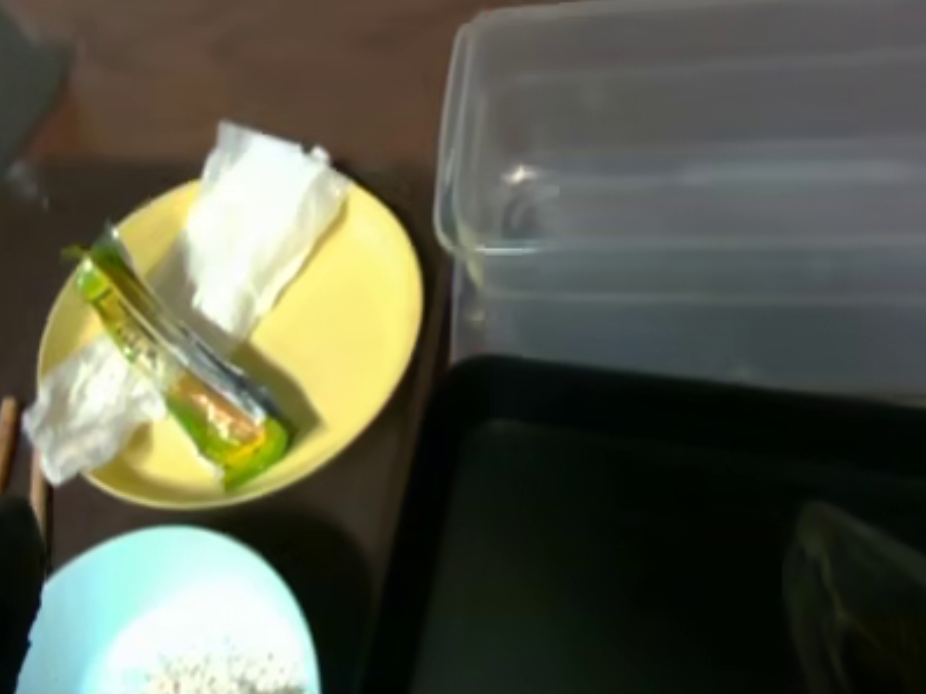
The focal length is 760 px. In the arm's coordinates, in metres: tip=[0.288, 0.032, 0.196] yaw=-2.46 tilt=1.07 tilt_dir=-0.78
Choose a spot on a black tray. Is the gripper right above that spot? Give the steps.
Black tray: at (644, 548)
Where the gripper would land: below the image
Gap right in the image ≈ 0.051 m
Gap up in the image ≈ 0.059 m
Image right, in the arm's axes = (cos(yaw), sin(yaw)) = (cos(-2.46), sin(-2.46)) = (-0.777, -0.630)
Image up, in the arm's axes = (-sin(yaw), cos(yaw)) = (0.630, -0.777)
Move = gap right × image right + gap up × image up = 0.051 × (-0.777, -0.630) + 0.059 × (0.630, -0.777) = (-0.002, -0.078) m
Target = tip + move = (0.288, 0.032) + (-0.002, -0.078) = (0.286, -0.046) m
Length of the move = √((-0.002)² + (-0.078)²) = 0.078 m
Lined up (within 0.02 m)? 0.078 ≥ 0.02, so no
